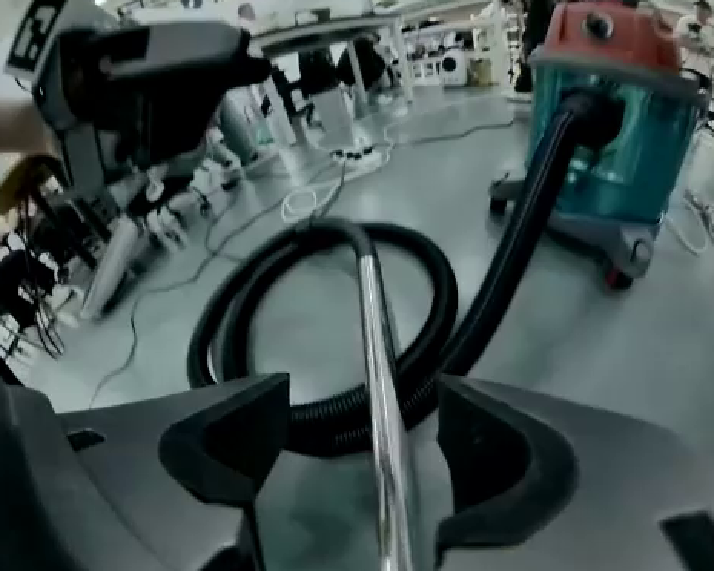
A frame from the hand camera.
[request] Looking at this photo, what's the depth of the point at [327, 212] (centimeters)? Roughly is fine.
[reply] 70 centimeters
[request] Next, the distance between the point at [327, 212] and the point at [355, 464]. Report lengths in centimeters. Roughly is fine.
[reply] 64 centimeters
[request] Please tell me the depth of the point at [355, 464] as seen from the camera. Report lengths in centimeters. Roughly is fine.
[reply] 28 centimeters
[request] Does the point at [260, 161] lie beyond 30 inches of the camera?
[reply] yep
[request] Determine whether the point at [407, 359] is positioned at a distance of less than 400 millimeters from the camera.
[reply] yep
